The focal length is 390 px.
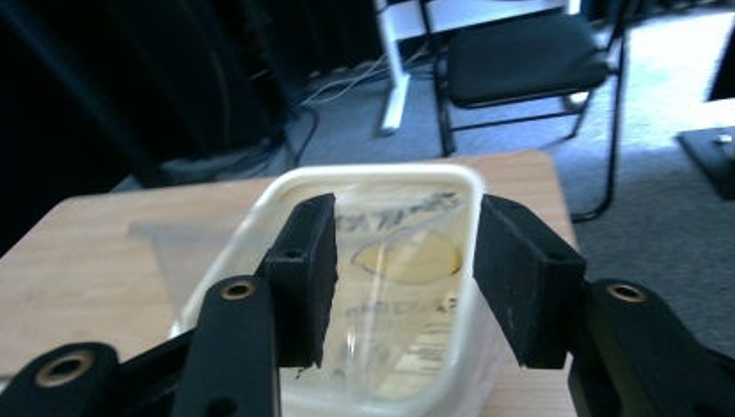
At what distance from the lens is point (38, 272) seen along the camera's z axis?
0.550 m

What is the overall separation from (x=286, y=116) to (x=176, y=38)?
1.971 ft

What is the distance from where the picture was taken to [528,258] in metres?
0.076

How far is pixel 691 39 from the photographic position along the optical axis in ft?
5.215

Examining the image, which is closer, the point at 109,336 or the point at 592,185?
the point at 109,336

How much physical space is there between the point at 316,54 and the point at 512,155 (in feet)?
6.423

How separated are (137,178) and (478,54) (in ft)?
4.510

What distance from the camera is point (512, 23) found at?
110.4cm

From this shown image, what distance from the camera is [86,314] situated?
0.458m

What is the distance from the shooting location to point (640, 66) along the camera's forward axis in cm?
154.7

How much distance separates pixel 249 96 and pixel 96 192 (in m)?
0.722

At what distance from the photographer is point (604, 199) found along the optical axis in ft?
3.506

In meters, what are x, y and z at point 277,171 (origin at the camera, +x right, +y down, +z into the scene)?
(-0.395, -0.164, 1.704)

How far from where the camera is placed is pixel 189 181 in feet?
5.558

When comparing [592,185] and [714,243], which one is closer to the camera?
[714,243]

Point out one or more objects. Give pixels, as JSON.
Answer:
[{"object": "plastic bag", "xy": [396, 263]}]

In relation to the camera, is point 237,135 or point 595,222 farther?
point 237,135

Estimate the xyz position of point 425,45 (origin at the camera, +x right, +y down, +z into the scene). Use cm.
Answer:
(30.5, -86.3, 203.3)
